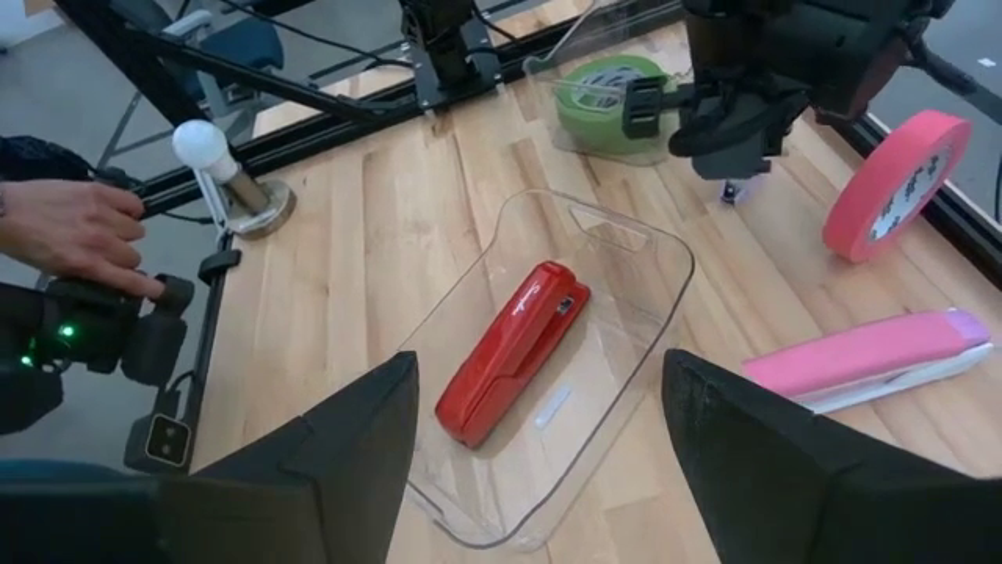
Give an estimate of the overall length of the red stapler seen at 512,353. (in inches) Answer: 6.7 inches
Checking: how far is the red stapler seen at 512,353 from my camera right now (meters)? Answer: 0.416 meters
